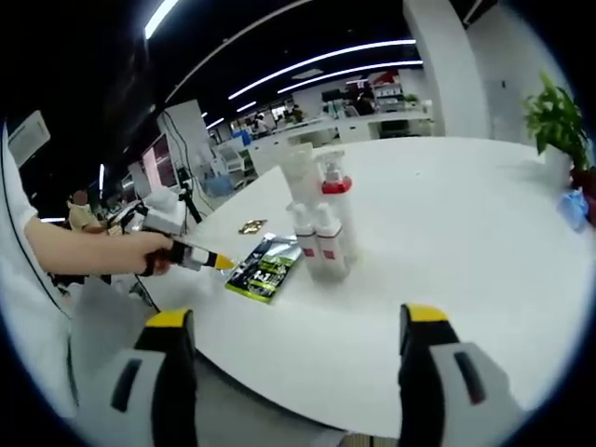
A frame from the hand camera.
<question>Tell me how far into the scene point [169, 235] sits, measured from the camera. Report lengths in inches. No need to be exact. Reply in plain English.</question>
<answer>The estimated depth of point [169, 235] from the camera is 11 in.</answer>
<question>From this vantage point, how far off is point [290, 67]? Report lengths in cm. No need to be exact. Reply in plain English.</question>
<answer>The z-distance from the camera to point [290, 67] is 375 cm.</answer>
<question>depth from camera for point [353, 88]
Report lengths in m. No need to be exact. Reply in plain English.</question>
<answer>From the lens, point [353, 88] is about 3.87 m away.</answer>
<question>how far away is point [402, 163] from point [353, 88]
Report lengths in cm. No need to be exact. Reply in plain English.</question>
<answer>The 3D distance between point [353, 88] and point [402, 163] comes to 466 cm.</answer>
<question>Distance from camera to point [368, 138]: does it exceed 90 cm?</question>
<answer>yes</answer>
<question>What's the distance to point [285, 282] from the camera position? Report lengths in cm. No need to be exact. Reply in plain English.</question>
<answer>In this image, the depth of point [285, 282] is roughly 30 cm.</answer>
